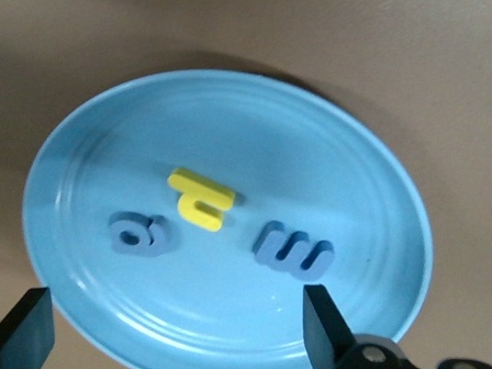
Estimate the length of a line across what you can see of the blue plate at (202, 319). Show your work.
Actual size ≈ 19.1 cm
Edges: (23, 209), (432, 257)
Size in the image = sqrt((432 - 23)^2 + (257 - 209)^2) = 412 px
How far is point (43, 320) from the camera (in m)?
0.141
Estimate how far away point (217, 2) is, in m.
0.177
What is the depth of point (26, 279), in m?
0.270
